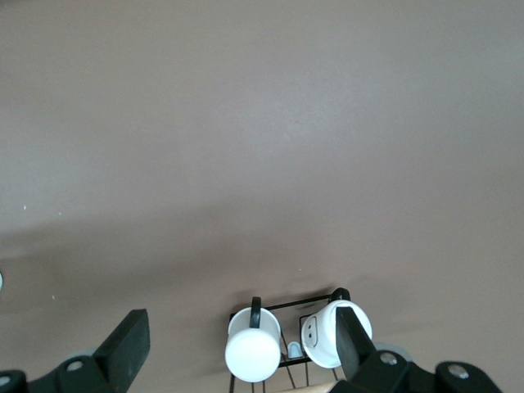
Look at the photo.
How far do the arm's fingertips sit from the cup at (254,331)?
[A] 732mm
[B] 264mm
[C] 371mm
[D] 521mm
C
